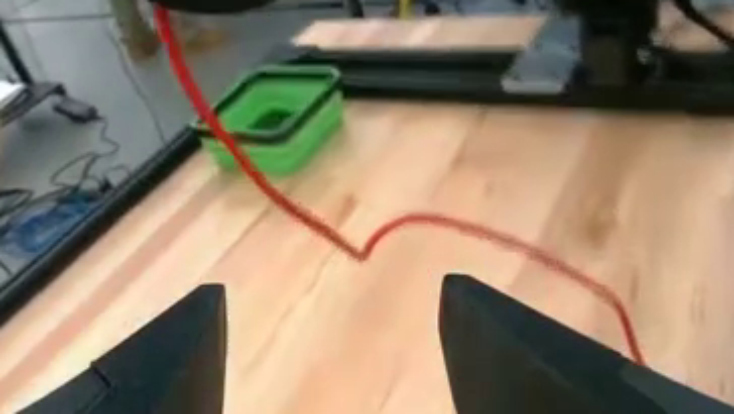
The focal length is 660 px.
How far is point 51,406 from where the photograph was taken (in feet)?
0.198

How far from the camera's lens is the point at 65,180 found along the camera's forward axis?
88.68 inches

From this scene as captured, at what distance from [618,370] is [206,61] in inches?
114.81

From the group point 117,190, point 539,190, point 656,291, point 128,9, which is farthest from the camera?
point 128,9

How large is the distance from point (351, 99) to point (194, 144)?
167 millimetres

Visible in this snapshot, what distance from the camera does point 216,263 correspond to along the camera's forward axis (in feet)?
1.658

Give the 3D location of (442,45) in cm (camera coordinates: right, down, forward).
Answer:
(7.7, -17.0, 70.4)

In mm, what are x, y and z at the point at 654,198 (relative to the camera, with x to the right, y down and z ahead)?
(188, -5, 464)

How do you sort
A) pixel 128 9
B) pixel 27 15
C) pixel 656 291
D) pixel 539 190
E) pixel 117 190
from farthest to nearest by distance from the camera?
pixel 27 15 → pixel 128 9 → pixel 117 190 → pixel 539 190 → pixel 656 291

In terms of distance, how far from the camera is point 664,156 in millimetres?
496

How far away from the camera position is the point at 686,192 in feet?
1.513

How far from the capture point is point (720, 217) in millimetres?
438

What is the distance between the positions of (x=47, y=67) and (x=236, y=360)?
11.141 feet

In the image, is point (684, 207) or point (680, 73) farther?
point (680, 73)

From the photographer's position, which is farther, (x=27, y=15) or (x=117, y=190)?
(x=27, y=15)

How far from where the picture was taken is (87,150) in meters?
2.411

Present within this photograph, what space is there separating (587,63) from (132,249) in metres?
0.405

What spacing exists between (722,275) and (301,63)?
1.551ft

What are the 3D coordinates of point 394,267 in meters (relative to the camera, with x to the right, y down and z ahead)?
(0.017, 0.042, 0.462)

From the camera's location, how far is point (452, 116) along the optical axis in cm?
60.1

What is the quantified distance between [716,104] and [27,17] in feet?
13.800

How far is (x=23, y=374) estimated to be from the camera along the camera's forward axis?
450 millimetres

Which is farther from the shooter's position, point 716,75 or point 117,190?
point 117,190
